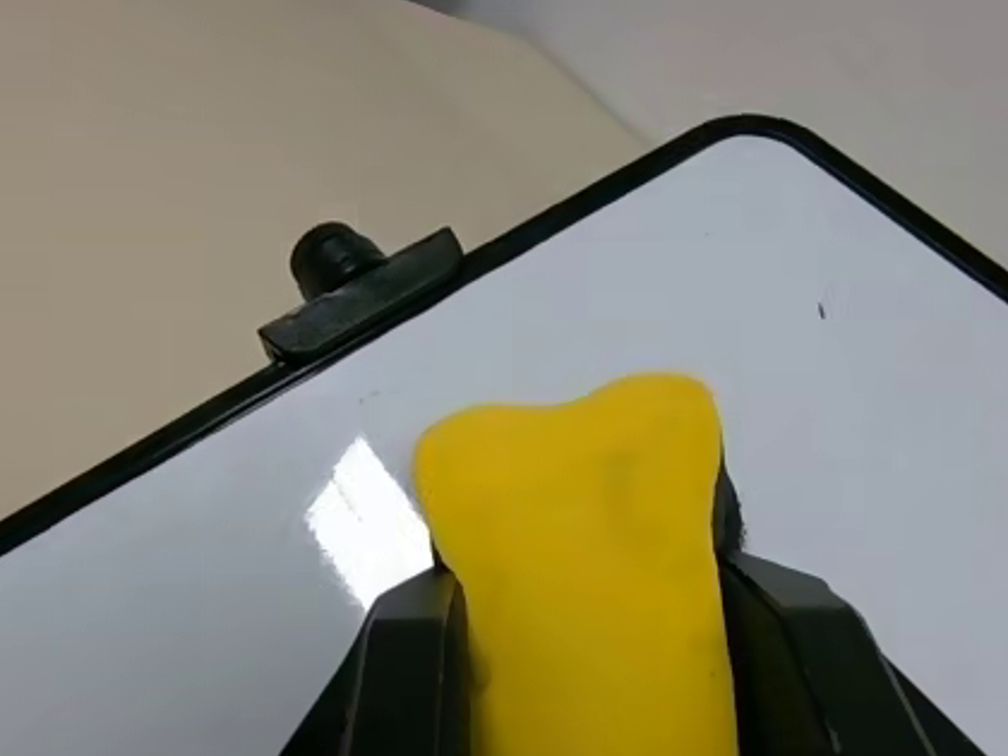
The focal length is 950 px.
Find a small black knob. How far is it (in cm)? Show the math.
Pixel: (332, 253)
Endpoints: (294, 273), (365, 237)
Size in pixels = √((365 − 294)² + (273 − 237)²) = 80 px
Actual size ≈ 1.2 cm
Depth = focal length × actual size / size in pixels = 950 × 1.2 / 80 = 14.2 cm
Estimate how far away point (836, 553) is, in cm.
12.3
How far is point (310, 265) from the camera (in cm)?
14.4
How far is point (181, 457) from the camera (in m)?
0.129
